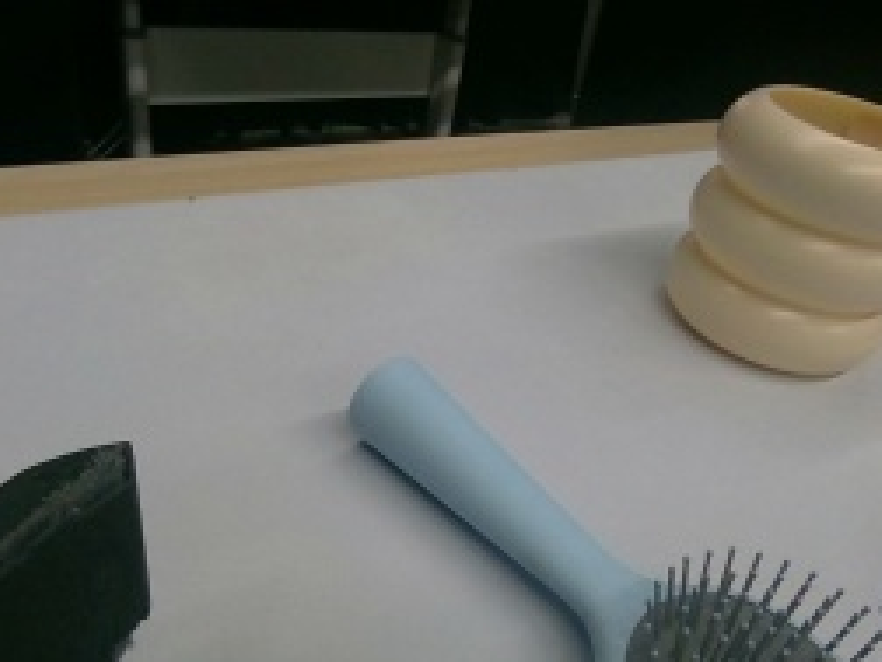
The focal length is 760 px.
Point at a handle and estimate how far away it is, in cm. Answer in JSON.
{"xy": [414, 425], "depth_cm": 23.5}
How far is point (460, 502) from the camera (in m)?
0.227
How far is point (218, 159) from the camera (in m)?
0.455
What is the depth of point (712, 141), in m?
0.648
